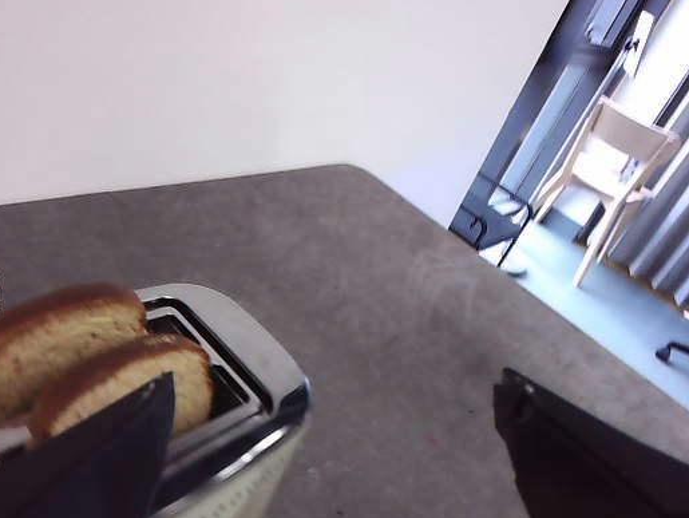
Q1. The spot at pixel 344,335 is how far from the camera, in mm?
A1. ~767 mm

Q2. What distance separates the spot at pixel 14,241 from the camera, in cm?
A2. ~68.1 cm

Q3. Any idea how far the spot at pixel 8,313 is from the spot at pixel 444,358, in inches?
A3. ~23.1 in

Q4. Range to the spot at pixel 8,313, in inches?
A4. ~12.4 in

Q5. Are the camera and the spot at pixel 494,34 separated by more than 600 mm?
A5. yes

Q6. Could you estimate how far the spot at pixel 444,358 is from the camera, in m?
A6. ~0.805 m

